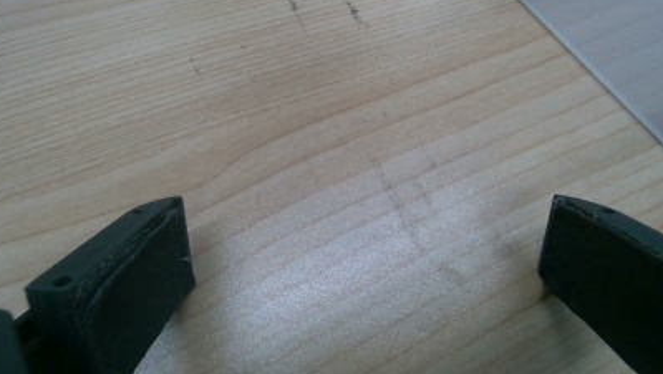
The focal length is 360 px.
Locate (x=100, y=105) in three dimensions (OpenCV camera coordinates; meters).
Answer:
(-0.078, -0.028, 0.120)

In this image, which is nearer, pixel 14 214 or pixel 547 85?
pixel 14 214

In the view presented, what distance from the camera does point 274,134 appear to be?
115 millimetres

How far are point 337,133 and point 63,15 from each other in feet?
0.39

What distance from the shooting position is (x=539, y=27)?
13.6 cm

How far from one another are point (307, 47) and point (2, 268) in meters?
0.12

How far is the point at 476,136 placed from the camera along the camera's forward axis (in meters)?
0.12

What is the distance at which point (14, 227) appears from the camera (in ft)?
0.33

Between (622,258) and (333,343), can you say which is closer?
(622,258)

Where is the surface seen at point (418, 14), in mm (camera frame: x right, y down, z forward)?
(33, -67, 139)

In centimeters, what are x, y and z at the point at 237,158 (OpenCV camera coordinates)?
(-2.9, -0.9, 11.1)

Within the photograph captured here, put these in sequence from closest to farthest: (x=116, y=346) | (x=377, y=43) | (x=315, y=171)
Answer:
(x=116, y=346)
(x=315, y=171)
(x=377, y=43)

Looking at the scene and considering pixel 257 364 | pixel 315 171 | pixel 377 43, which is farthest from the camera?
pixel 377 43

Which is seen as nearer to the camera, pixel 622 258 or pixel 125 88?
pixel 622 258

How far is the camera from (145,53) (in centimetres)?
13.0

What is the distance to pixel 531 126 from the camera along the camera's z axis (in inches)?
4.57

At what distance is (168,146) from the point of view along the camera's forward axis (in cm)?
11.3

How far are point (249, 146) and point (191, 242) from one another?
3.4cm

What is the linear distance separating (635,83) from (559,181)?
52 millimetres

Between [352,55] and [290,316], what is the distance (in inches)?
3.58

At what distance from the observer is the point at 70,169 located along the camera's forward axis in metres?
0.11

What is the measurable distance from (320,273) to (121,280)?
0.05 meters

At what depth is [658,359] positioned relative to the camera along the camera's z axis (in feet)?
0.20
